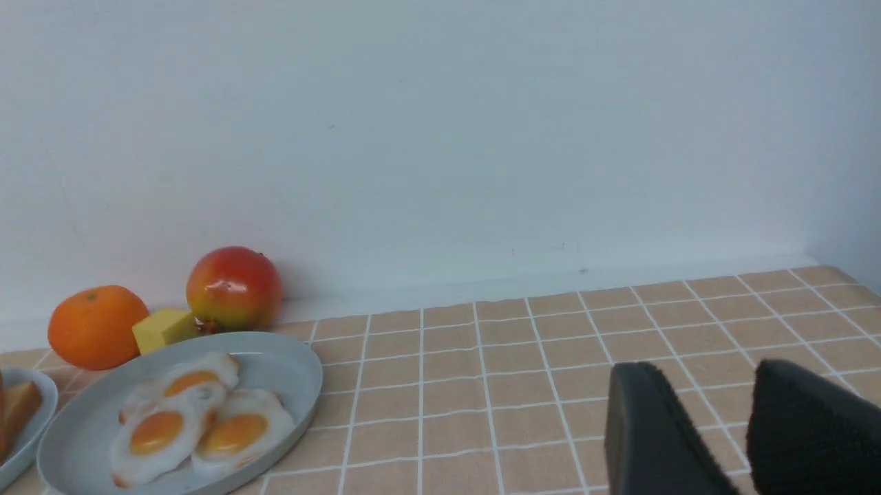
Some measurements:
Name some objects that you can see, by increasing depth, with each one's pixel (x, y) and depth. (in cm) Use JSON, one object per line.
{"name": "fried egg", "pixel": [153, 441], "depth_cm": 41.4}
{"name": "gray plate", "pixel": [23, 453], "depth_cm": 41.4}
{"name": "gray plate", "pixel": [71, 454], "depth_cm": 42.4}
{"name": "fried egg", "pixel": [250, 423], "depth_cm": 43.2}
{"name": "brown bread slice", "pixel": [22, 401], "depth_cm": 46.7}
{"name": "fried egg", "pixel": [223, 368], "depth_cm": 49.6}
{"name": "orange fruit", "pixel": [91, 329], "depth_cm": 50.6}
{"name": "yellow block", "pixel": [163, 328], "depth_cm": 52.1}
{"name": "red apple", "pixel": [235, 288], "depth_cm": 52.9}

